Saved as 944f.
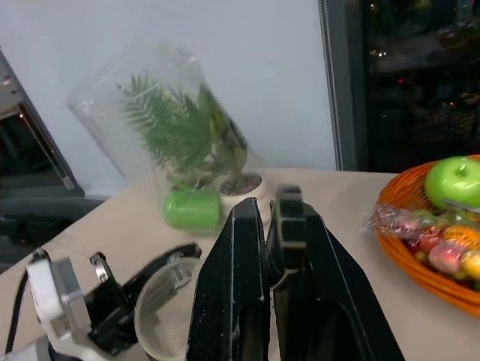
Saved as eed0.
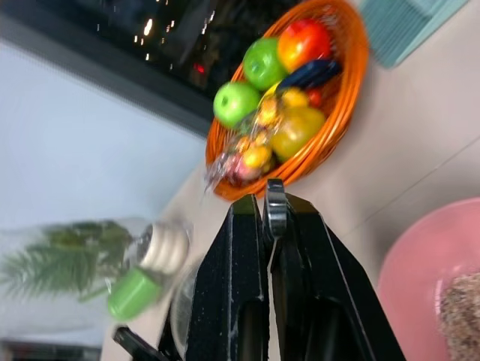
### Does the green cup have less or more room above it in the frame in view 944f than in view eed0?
Less

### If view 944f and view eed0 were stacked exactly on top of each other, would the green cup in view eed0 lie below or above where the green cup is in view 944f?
Below

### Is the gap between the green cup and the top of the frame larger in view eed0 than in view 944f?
Yes

